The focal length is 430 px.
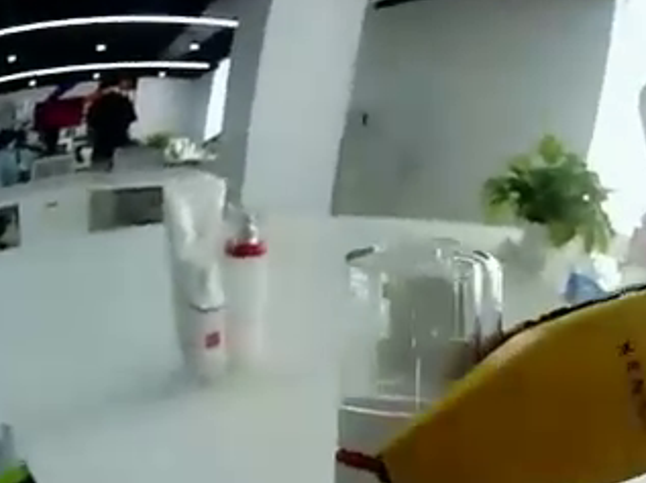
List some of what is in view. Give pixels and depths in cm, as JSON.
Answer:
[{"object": "tube", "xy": [198, 282], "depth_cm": 37.6}, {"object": "white table", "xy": [98, 373], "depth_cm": 39.2}, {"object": "red-capped pump bottle", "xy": [247, 282], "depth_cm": 40.5}]

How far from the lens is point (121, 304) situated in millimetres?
574

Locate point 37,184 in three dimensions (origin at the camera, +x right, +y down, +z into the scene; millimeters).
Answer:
(-2064, -586, 2662)

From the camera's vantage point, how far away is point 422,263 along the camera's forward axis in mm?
75

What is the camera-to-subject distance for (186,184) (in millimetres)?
371

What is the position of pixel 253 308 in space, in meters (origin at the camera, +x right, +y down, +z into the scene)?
(-0.068, 0.063, 0.414)

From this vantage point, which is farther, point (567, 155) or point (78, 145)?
point (78, 145)

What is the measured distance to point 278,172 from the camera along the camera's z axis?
2896 millimetres

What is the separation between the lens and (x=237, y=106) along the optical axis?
2.866 m

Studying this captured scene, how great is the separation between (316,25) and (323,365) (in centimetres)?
283.4

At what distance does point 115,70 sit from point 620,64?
17.569ft

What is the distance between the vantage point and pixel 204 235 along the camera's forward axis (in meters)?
0.386

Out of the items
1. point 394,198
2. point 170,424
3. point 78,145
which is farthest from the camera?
point 78,145

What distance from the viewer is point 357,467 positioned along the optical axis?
66 mm

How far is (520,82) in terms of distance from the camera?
2.564 metres

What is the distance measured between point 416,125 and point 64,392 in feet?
10.523

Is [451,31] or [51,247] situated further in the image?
[451,31]

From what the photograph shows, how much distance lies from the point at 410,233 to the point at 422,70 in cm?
240.9
